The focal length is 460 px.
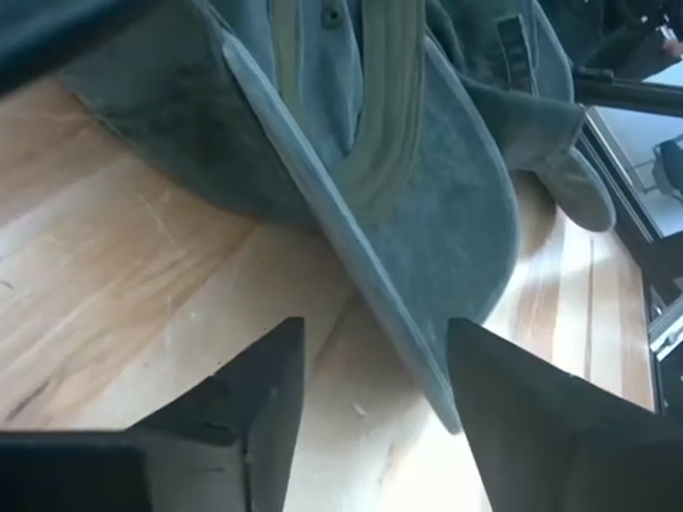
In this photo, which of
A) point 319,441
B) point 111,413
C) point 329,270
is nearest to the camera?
point 111,413

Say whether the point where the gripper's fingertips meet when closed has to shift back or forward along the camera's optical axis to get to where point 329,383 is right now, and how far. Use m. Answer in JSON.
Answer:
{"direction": "forward", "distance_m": 0.047}

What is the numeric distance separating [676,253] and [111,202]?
52.9cm

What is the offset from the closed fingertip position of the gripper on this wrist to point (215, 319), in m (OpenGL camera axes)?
(-0.047, 0.001, -0.027)

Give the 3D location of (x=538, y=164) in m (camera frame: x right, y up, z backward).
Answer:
(0.114, 0.053, -0.267)

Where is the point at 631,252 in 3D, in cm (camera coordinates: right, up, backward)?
(30.5, 0.4, -48.4)

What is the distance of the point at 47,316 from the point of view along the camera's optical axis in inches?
4.22

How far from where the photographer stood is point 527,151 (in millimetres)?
248

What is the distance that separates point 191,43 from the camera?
0.311 ft

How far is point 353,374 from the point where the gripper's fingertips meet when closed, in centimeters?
6.0

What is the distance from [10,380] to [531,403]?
10.5 cm

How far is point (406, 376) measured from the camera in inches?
7.20

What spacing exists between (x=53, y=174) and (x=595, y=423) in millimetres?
132

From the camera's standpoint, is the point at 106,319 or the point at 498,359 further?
the point at 106,319

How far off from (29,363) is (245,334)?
0.057 metres

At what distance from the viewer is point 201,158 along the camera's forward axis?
0.129 meters

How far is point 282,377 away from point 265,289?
0.255ft

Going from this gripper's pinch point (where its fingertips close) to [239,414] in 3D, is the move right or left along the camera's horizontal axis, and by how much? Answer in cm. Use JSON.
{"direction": "left", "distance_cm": 2.3}

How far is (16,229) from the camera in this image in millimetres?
110

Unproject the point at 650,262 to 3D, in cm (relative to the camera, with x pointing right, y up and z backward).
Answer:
(32.4, -0.7, -48.2)

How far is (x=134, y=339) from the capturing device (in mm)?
119

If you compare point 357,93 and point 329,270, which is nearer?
point 329,270

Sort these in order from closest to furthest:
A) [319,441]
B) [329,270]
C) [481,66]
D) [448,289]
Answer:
[319,441], [329,270], [448,289], [481,66]

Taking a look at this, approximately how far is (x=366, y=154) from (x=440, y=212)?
45mm

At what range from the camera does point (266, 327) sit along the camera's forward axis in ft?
0.484

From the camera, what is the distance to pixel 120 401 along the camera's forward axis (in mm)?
111

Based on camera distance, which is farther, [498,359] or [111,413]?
[111,413]
